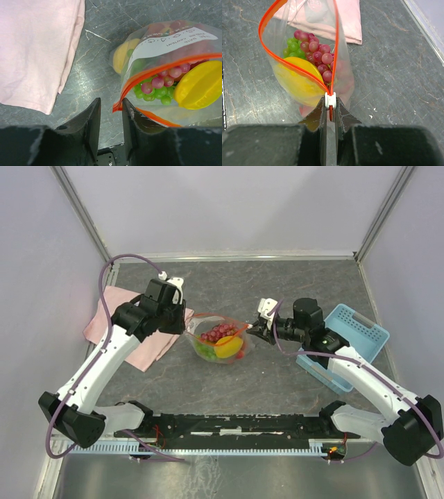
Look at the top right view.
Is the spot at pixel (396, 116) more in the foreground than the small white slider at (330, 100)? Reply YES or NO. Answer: NO.
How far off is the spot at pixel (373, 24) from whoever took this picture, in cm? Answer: 51.2 centimeters.
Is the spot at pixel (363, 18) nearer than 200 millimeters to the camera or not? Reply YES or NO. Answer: NO.
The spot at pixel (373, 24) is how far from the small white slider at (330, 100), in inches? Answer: 18.9 inches.
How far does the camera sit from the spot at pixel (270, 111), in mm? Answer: 337 millimeters.
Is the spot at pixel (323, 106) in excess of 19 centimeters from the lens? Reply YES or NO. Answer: NO.
